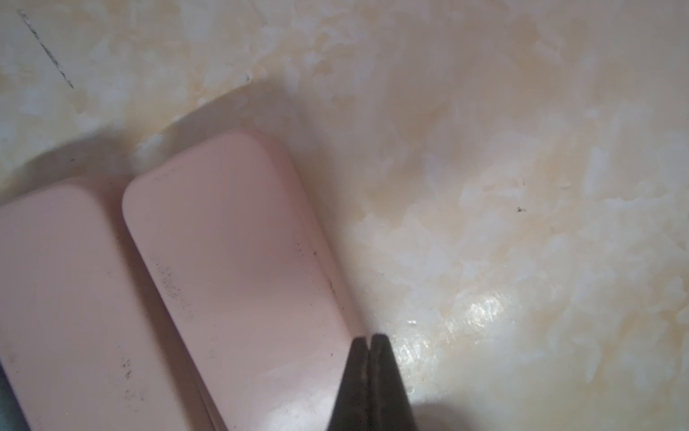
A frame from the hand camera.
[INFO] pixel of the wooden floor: No wooden floor in view
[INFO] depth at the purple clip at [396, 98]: Not in frame
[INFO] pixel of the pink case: [233, 260]
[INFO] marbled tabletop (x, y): [539, 159]
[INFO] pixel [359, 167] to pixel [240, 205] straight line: 6.1cm
